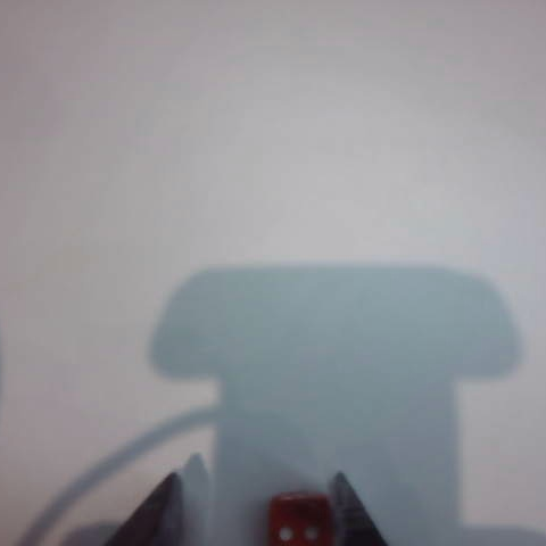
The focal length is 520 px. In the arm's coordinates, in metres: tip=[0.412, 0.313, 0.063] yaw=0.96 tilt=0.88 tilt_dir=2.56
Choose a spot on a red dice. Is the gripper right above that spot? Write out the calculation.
Red dice: at (299, 518)
Going straight down, the gripper lands at: (270, 468)
Error right in the image ≈ 0.007 m
Error up in the image ≈ -0.008 m
Image right, in the arm's axes = (cos(yaw), sin(yaw)) = (cos(0.96), sin(0.96)) = (0.574, 0.819)
Image up, in the arm's axes = (-sin(yaw), cos(yaw)) = (-0.819, 0.574)
Move = error right × image right + error up × image up = 0.007 × (0.574, 0.819) + (-0.008) × (-0.819, 0.574) = (0.011, 0.001) m
Target = tip + move = (0.412, 0.313) + (0.011, 0.001) = (0.423, 0.314) m
Distance to move = √(0.011² + 0.001²) = 0.011 m
Lined up (within 0.02 m)? 0.011 < 0.02, so yes
